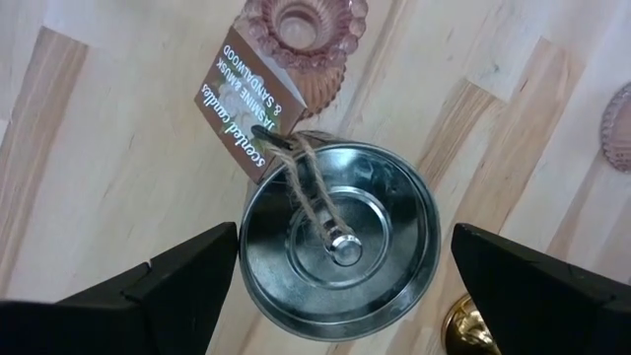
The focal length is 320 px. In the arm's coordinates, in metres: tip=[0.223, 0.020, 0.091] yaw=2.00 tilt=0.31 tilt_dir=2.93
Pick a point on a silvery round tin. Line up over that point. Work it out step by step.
Silvery round tin: at (340, 241)
Going straight down, the gripper lands at: (347, 236)
Error right in the image ≈ -0.005 m
Error up in the image ≈ 0.001 m
Image right, in the arm's axes = (cos(yaw), sin(yaw)) = (cos(2.00), sin(2.00)) = (-0.416, 0.909)
Image up, in the arm's axes = (-sin(yaw), cos(yaw)) = (-0.909, -0.416)
Move = error right × image right + error up × image up = -0.005 × (-0.416, 0.909) + 0.001 × (-0.909, -0.416) = (0.001, -0.005) m
Goal = tip + move = (0.223, 0.020) + (0.001, -0.005) = (0.224, 0.015) m
Distance to move = √(0.001² + (-0.005)²) = 0.005 m
Lined up before the move (within 0.02 m)? 0.005 < 0.02, so yes
